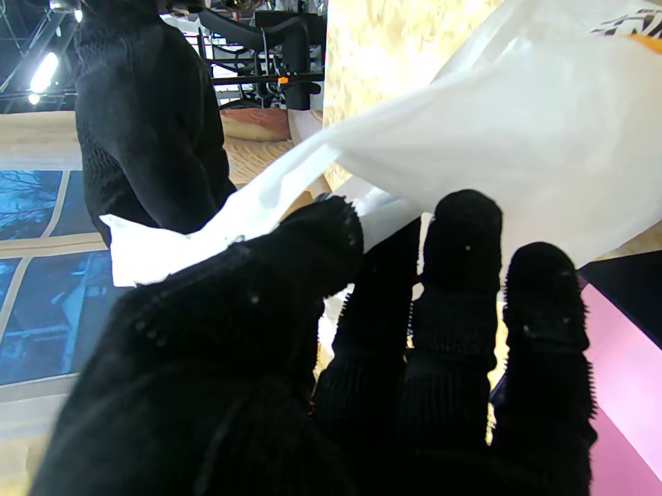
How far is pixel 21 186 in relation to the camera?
75.6 centimetres

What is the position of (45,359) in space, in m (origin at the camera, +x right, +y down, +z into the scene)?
(-0.369, 0.144, 0.477)

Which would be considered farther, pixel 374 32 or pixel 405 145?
pixel 374 32

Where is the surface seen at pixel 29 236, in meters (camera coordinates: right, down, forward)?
(-0.530, -0.020, 0.654)

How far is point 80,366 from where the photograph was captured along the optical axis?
47.6 cm

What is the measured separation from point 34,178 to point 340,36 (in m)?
0.69

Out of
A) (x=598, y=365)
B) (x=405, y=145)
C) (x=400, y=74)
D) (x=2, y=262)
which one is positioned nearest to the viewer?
(x=405, y=145)

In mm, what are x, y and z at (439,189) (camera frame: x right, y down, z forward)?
(37, -20, 128)

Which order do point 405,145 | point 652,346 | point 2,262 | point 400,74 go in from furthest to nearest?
point 2,262 → point 400,74 → point 652,346 → point 405,145

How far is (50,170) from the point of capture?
81.5cm

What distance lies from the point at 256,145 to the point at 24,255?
0.60 m

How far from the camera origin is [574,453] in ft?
0.31

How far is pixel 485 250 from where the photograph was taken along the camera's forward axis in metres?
0.11

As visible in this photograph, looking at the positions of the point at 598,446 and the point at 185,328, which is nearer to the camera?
the point at 185,328

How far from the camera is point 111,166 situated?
0.528 feet

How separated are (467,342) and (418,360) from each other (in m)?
0.01

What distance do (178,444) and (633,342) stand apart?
0.919ft

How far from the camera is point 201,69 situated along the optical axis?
0.587ft

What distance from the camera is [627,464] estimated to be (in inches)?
9.05

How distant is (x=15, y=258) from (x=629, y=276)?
77.9 centimetres

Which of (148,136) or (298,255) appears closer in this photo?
(298,255)

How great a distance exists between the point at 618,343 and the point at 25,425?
1.894 ft

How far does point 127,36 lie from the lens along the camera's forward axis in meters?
0.16
